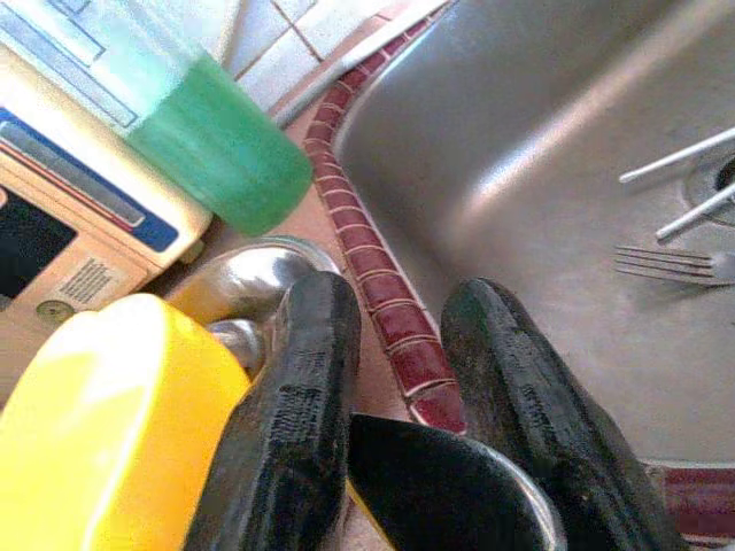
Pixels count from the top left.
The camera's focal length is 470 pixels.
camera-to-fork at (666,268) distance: 274 mm
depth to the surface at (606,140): 349 mm
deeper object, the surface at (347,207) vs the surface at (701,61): the surface at (701,61)
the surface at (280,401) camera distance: 61 mm
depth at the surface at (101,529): 83 mm
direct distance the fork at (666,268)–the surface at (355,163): 199 mm
